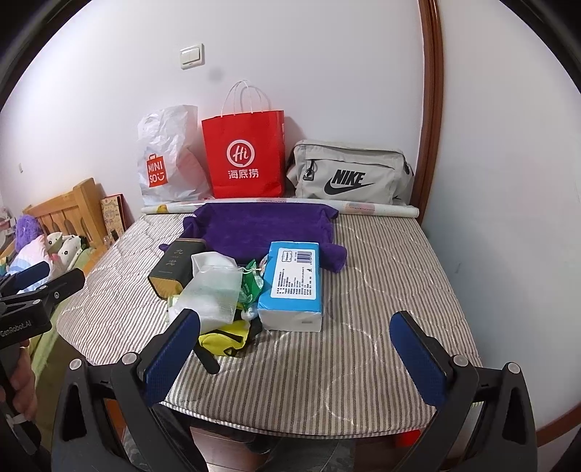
Please report the distance between the lens and pixel [408, 302]. Give it in meters. Just the number.
Answer:
0.368
Please report the distance between the lens and pixel [385, 310]. Give it in meters. Just the number.
Answer:
0.354
Please report the distance between the lens and pixel [433, 158]. Give it in meters. Just the number.
Answer:
0.622
Please report the distance between the lens and pixel [302, 417]. Give it in meters. Just the number.
Answer:
0.222
Please report the distance between the lens and pixel [383, 158]. Give it in meters. Just the number.
Answer:
0.584
Please report the distance between the lens and pixel [385, 370]. Give it in meters. Just the number.
Answer:
0.268
Tell me how far into the scene pixel [305, 299] sits, measured from the camera. Give it in meters. Just the number.
Answer:
0.306
